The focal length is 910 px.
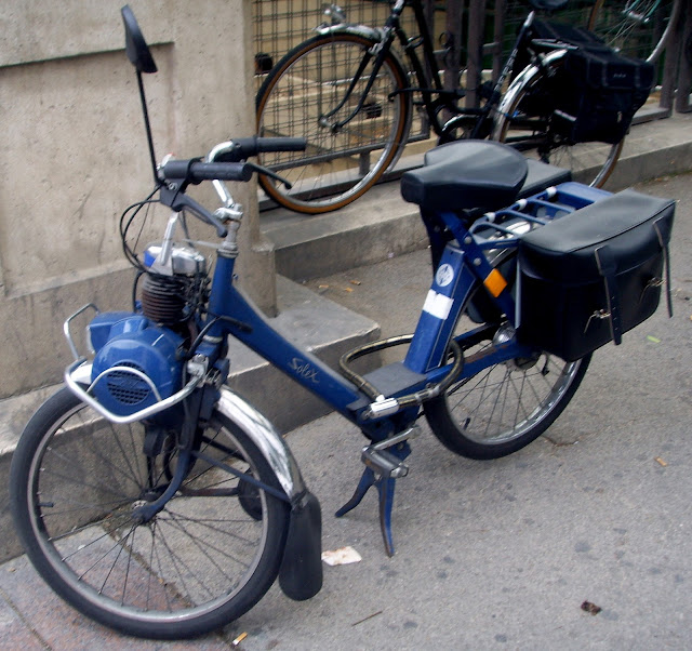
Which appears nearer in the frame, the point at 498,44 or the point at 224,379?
the point at 224,379

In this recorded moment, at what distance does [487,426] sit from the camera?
3.67 metres

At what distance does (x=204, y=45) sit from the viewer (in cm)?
340

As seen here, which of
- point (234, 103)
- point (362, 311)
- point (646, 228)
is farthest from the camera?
point (362, 311)

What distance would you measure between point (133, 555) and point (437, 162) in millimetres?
1664

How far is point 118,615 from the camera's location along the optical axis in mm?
2680

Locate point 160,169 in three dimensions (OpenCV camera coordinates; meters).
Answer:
(-0.49, -0.41, 2.42)

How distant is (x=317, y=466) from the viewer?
3.54 metres

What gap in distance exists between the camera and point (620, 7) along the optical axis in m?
6.62

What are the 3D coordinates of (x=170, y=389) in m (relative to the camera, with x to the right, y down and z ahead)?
(-0.46, 0.17, 2.42)

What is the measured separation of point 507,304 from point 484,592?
0.95m

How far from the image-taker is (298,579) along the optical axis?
2.67m

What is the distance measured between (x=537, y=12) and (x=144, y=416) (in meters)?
4.72

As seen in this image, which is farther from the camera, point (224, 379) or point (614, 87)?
point (614, 87)

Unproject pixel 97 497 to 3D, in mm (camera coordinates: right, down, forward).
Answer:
(-875, 608, 3225)

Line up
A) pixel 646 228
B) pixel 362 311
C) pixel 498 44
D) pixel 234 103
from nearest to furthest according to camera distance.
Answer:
1. pixel 646 228
2. pixel 234 103
3. pixel 362 311
4. pixel 498 44

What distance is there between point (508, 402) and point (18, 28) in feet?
7.64

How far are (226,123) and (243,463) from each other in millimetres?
1490

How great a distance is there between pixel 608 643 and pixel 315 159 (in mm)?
3161

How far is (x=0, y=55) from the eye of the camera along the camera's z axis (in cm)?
291

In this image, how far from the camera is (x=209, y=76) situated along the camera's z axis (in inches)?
136

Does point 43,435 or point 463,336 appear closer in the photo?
point 43,435

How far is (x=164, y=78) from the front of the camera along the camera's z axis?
337cm
